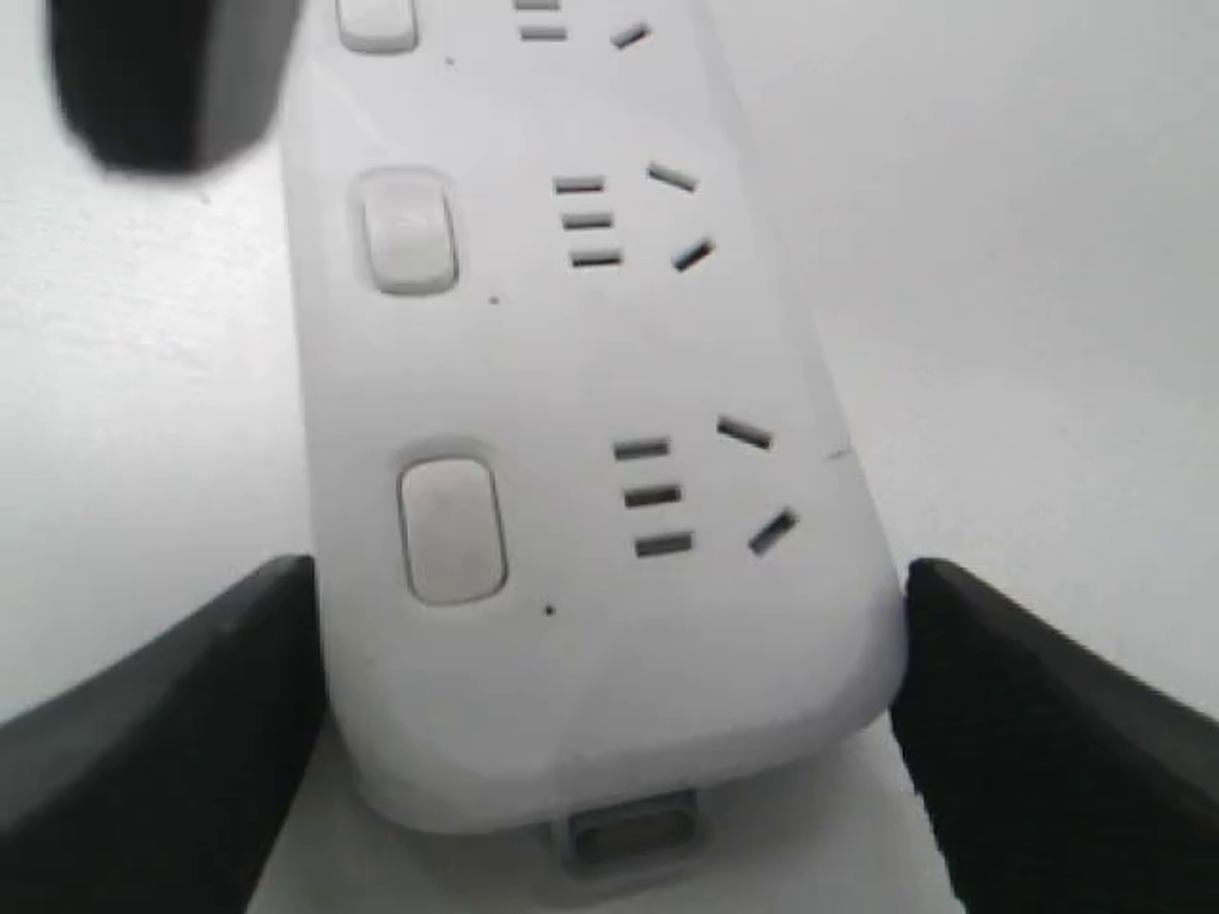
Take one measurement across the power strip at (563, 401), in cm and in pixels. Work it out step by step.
Actual size ≈ 6.9 cm
Edge pixels: (306, 424), (830, 378)
Size in the image = √((830 - 306)² + (424 - 378)²) = 526 px
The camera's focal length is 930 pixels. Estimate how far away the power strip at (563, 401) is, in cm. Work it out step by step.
Depth = focal length · actual size / size in the image = 930 · 6.9 / 526 = 12.2 cm
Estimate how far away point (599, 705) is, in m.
0.10
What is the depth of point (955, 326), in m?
0.17
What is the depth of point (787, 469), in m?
0.12
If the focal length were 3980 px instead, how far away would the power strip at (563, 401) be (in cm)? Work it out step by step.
Depth = focal length · actual size / size in the image = 3980 · 6.9 / 526 = 52.2 cm
